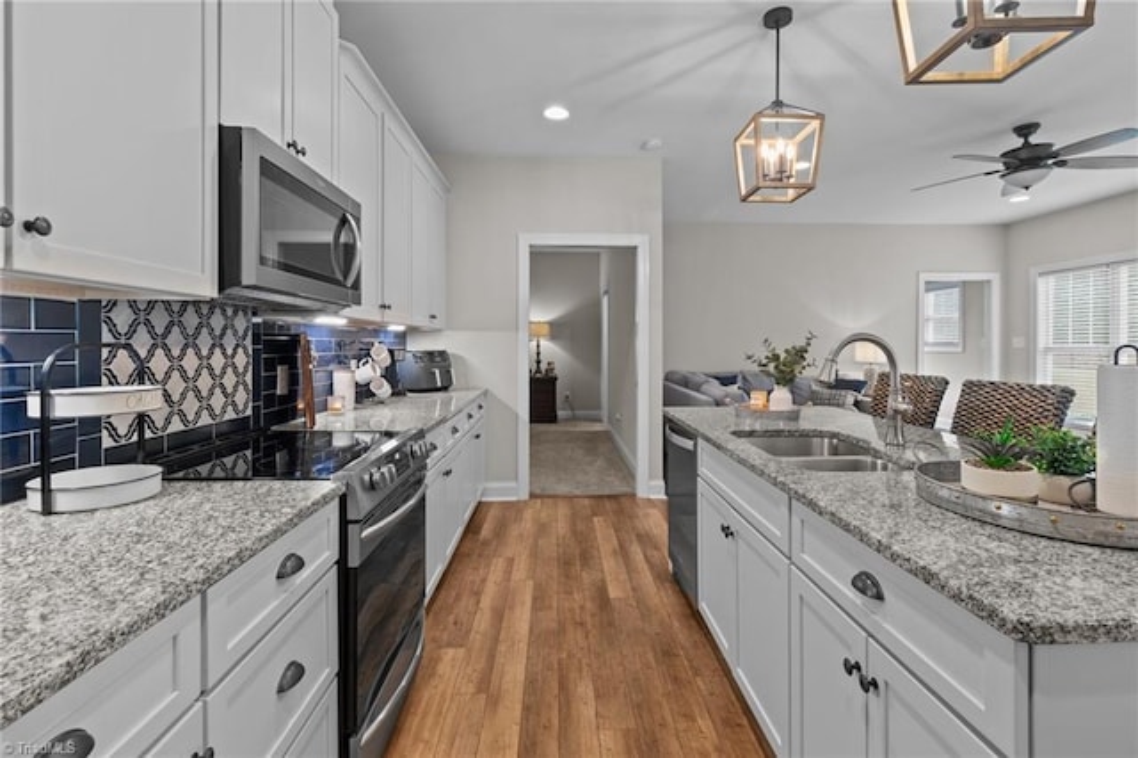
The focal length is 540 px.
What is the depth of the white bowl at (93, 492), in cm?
108.2
